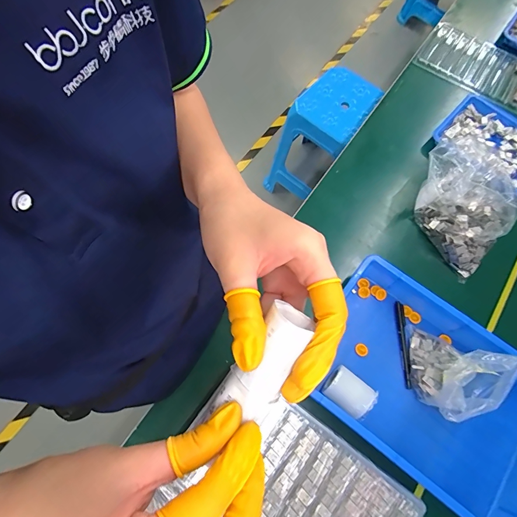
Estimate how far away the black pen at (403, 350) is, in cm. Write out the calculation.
Edges: (398, 301), (408, 388)
Actual size parallel to the image plane ≈ 14.3 cm
Apparent size = √((408 − 398)² + (388 − 301)²) = 88 px
Focal length ≈ 340 px
Depth = focal length × actual size / apparent size = 340 × 14.3 / 88 = 55.2 cm
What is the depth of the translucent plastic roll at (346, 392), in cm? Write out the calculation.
Edges: (329, 376), (371, 409)
Actual size parallel to the image plane ≈ 8.0 cm
Apparent size = √((371 − 329)² + (409 − 376)²) = 53 px
Depth = focal length × actual size / apparent size = 340 × 8.0 / 53 = 51.3 cm
